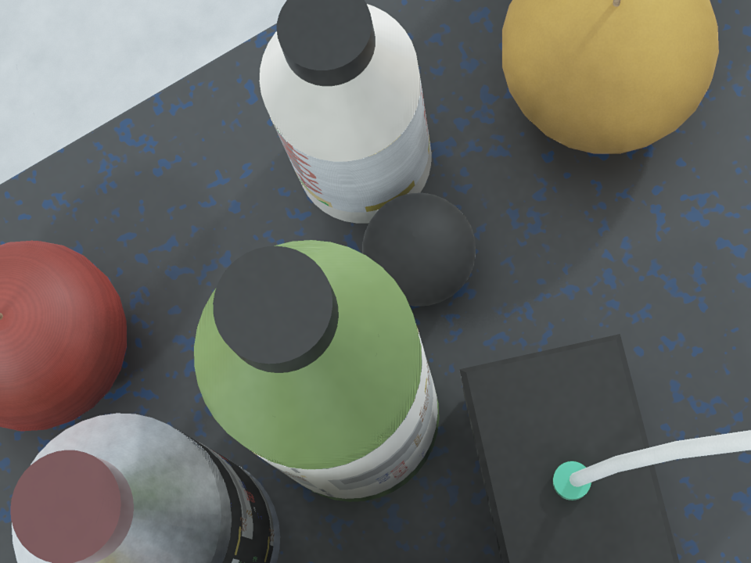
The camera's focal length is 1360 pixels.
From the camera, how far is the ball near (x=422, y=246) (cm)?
49.0 cm
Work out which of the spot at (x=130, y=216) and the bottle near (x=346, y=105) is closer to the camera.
the bottle near (x=346, y=105)
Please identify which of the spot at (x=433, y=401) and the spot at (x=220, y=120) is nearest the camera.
the spot at (x=433, y=401)
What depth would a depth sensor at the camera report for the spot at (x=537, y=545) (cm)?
44.3 cm
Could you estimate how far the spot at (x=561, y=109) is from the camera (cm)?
48.6 cm
